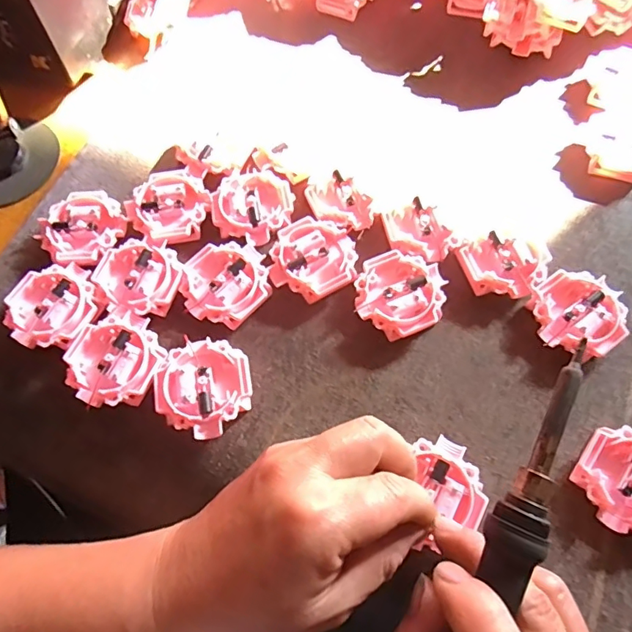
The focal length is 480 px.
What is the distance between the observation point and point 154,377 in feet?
0.889

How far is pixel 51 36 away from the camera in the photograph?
0.342 m

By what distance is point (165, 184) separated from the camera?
12.74 inches

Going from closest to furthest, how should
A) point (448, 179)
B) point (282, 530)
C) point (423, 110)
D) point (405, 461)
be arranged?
point (282, 530), point (405, 461), point (448, 179), point (423, 110)

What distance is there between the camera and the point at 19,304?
0.292m

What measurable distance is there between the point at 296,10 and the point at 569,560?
44.1 cm

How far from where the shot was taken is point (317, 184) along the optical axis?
323 millimetres

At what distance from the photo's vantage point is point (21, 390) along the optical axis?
0.287 metres

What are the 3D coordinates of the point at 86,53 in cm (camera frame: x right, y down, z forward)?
(-18.0, -20.5, 37.7)

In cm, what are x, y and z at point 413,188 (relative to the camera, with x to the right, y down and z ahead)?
(6.4, -8.4, 31.8)

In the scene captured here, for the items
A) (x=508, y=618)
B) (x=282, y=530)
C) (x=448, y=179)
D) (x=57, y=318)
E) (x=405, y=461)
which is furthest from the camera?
(x=448, y=179)

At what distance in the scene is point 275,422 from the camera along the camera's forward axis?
10.74 inches

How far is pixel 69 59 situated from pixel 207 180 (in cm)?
15.5

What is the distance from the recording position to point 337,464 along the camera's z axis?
0.675 feet

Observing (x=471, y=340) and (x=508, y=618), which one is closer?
(x=508, y=618)

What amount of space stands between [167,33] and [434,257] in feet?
0.977

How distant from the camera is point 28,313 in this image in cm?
29.4

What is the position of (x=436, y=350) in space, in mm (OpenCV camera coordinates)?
(72, 21, 288)

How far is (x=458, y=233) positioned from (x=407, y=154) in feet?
0.247

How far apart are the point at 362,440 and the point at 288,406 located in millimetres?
76

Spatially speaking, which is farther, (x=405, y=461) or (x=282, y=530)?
(x=405, y=461)

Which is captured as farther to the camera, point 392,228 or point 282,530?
point 392,228

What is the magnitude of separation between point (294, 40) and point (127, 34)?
0.144m
